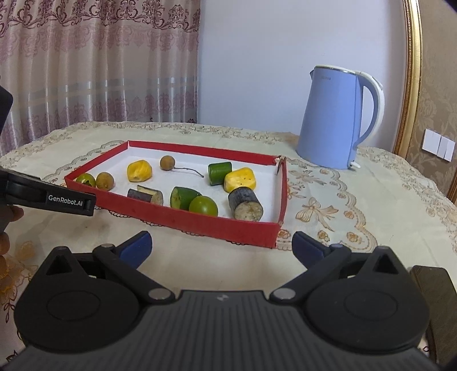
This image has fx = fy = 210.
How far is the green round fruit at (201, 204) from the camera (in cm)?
23.3
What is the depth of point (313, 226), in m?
0.253
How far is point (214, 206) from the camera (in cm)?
23.9
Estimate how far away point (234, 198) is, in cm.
25.3
